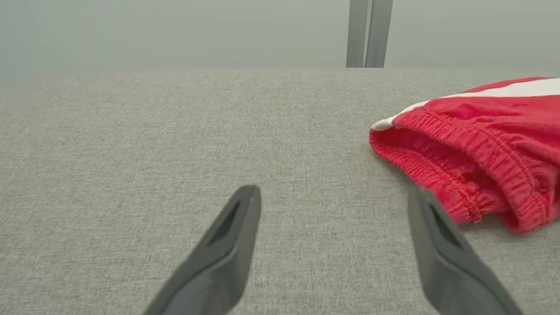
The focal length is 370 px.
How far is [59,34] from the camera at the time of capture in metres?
0.723

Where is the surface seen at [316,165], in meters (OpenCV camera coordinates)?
(0.026, 0.006, 0.259)

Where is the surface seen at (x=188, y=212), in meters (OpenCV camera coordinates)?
(-0.055, 0.033, 0.231)

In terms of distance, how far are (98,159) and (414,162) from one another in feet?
0.733

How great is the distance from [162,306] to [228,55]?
0.710 m

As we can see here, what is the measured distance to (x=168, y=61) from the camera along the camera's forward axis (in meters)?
0.748

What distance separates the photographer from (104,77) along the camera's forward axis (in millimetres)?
425

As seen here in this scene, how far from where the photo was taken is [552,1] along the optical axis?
0.649 meters

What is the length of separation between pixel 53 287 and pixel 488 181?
23.7 cm

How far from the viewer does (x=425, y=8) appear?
2.199 feet

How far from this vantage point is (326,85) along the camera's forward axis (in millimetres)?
376

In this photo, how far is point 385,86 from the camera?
1.205 feet

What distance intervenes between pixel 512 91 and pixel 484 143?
0.131 m

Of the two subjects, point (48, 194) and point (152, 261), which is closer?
point (152, 261)

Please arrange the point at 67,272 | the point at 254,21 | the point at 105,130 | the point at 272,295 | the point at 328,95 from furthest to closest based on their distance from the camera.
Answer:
the point at 254,21
the point at 328,95
the point at 105,130
the point at 67,272
the point at 272,295

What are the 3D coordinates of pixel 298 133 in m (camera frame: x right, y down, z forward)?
(0.015, -0.019, 0.294)

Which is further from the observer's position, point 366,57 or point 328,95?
point 366,57

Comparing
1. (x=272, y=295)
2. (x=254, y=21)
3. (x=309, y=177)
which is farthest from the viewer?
(x=254, y=21)

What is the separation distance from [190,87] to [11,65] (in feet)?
1.904

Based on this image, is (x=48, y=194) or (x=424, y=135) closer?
(x=424, y=135)

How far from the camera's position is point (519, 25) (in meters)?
0.678

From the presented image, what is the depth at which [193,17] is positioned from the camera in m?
0.699

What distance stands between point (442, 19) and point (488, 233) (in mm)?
599
